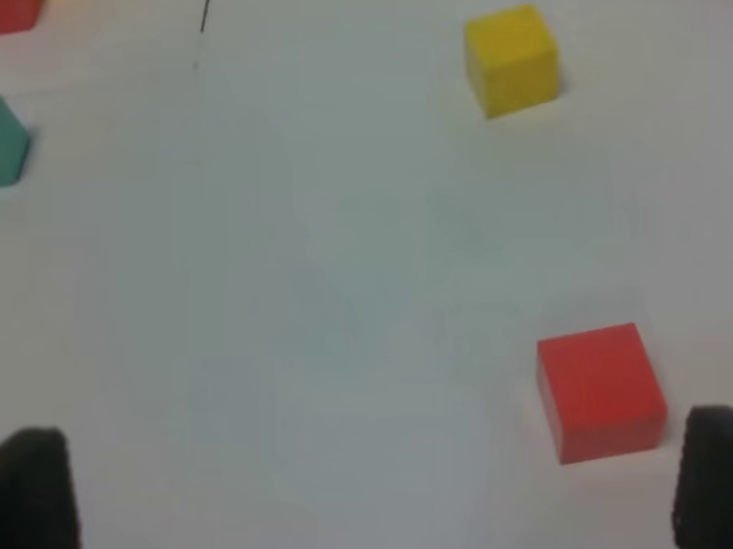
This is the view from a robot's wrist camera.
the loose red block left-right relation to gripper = Right.
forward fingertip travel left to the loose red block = 16.1 centimetres.
